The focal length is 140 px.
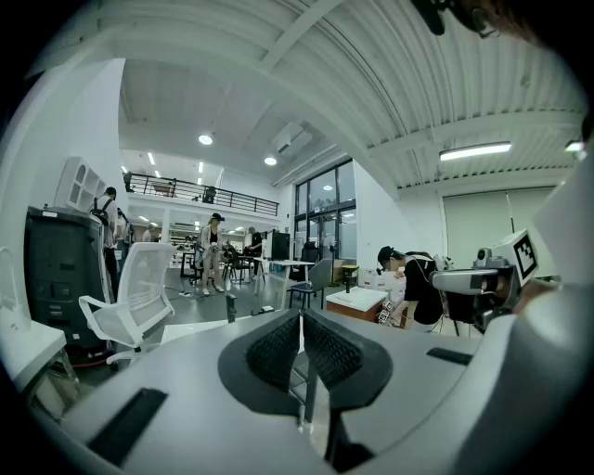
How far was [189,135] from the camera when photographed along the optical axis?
4.102 meters

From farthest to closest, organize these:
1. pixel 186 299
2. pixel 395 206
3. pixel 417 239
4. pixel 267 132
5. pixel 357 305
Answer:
pixel 267 132, pixel 395 206, pixel 417 239, pixel 186 299, pixel 357 305

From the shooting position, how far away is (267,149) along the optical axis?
5582 millimetres

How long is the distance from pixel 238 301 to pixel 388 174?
3.839 metres

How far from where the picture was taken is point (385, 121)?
1.345 metres

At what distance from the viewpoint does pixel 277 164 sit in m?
6.576

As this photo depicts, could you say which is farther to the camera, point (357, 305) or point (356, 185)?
point (356, 185)

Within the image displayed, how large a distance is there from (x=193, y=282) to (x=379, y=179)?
472.6 cm

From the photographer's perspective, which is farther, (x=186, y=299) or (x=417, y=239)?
(x=417, y=239)

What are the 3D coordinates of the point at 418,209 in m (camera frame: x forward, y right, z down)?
(2.855, 2.942, -0.769)

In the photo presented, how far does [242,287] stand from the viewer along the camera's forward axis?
10.055ft

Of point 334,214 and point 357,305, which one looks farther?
point 334,214

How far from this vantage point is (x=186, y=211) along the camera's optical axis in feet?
15.306

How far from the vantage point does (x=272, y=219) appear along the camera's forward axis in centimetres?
677.5

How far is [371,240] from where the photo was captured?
3.717 meters

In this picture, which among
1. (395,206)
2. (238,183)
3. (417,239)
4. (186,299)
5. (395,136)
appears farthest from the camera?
(238,183)

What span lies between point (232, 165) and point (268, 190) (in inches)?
86.84

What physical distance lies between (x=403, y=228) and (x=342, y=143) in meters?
2.777

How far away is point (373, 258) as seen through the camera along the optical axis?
3621mm

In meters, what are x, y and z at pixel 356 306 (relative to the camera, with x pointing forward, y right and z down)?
(1.029, 0.460, 0.540)

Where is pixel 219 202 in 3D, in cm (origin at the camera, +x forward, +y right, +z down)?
(579.0, -366.0, -170.4)

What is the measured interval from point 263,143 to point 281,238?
5.179m

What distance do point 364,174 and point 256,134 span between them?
437.8 cm
